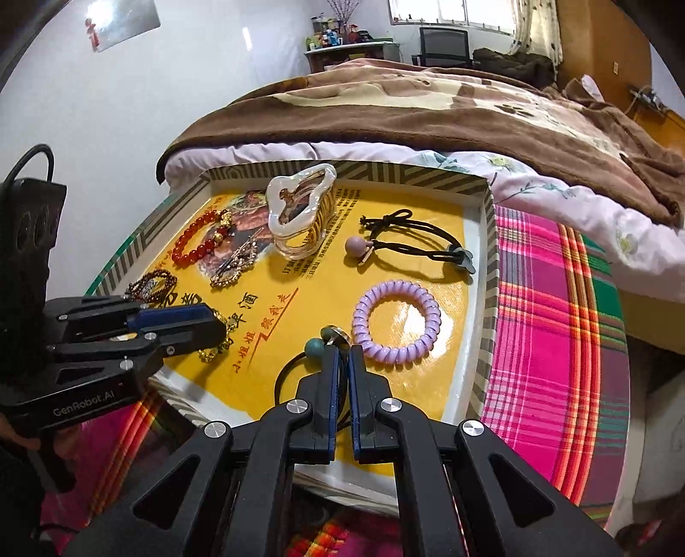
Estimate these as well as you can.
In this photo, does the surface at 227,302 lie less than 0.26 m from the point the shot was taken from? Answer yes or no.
yes

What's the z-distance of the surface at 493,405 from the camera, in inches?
4.5 in

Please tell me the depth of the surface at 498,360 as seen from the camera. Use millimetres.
128 mm

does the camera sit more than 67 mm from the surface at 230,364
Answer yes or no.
yes

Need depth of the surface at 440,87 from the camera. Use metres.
0.672 m

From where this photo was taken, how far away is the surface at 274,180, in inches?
7.5 in

